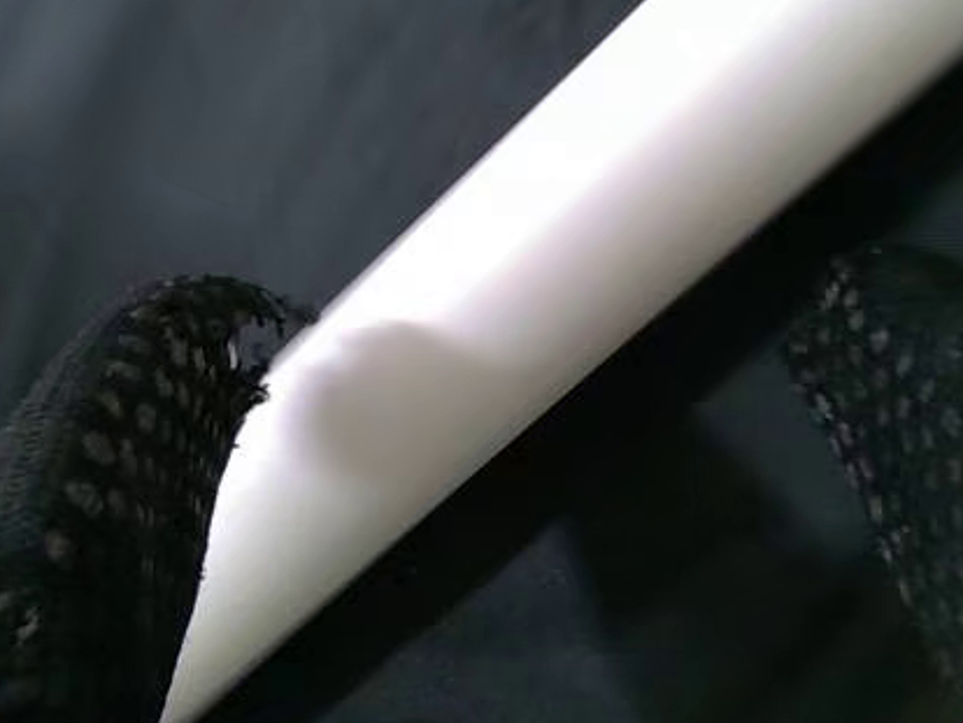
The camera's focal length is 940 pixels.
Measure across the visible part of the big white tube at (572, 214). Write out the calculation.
Actual size ≈ 2.7 cm
Endpoints: (507, 138), (657, 313)
Size in the image = sqrt((657 - 507)^2 + (313 - 138)^2) = 230 px
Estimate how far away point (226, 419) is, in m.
0.085
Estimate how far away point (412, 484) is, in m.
0.110
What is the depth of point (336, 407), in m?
0.102
